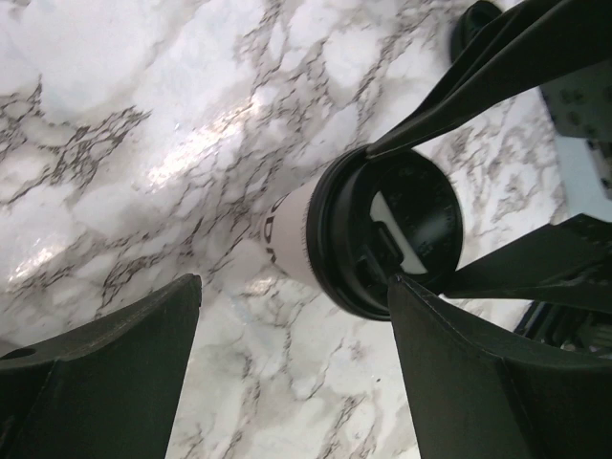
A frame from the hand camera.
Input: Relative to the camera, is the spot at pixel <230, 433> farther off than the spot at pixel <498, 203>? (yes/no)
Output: No
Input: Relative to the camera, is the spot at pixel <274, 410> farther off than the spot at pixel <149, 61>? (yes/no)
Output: Yes
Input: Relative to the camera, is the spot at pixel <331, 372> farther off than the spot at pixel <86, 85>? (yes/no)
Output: Yes
